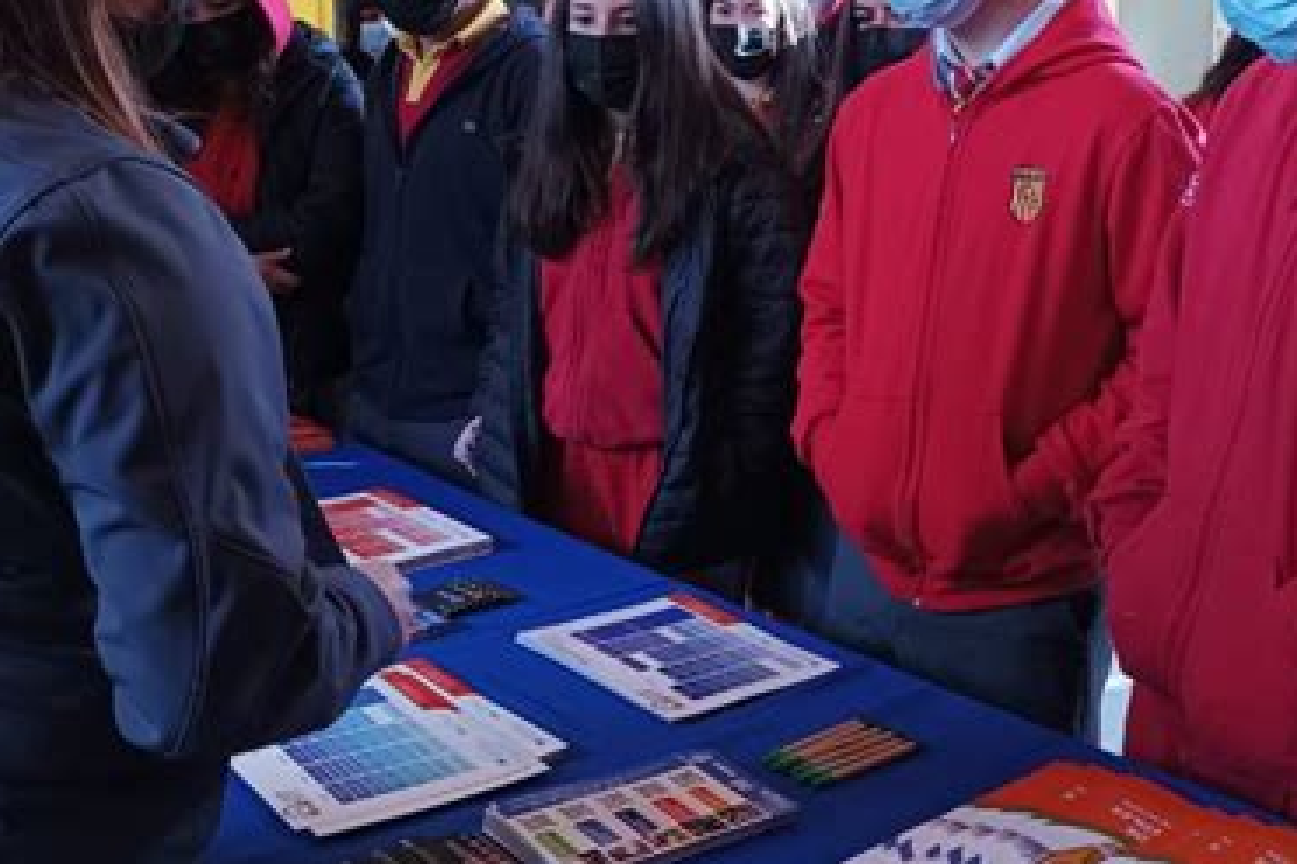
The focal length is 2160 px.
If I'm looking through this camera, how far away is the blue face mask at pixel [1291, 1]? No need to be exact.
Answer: 1.6 metres
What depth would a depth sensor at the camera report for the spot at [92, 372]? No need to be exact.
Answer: 1.2 metres
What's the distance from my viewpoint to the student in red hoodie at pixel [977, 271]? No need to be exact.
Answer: 1.9 metres
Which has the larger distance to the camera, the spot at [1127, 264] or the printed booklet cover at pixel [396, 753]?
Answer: the spot at [1127, 264]
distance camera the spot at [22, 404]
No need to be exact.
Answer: 1.2 metres
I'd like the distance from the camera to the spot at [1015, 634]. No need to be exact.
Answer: 1.9 metres
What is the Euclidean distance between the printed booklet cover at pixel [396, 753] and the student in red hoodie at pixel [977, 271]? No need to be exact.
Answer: 0.7 metres
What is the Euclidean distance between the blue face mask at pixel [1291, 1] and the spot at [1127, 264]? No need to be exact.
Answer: 0.4 metres
